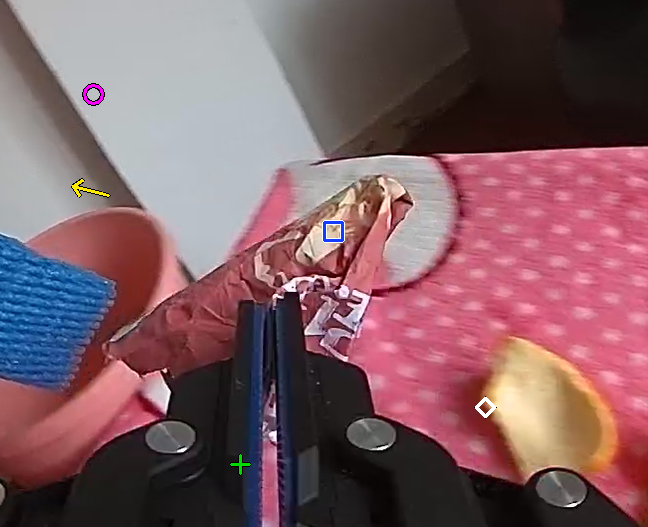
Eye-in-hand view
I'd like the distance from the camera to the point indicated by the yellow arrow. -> Around 88.2 cm.
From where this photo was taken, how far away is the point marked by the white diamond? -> Around 26.1 cm.
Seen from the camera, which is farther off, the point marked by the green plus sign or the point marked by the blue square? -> The point marked by the blue square.
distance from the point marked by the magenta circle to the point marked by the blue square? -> Around 68.7 cm.
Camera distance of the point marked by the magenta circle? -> Around 73.3 cm.
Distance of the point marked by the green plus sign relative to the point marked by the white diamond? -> Around 19.9 cm.
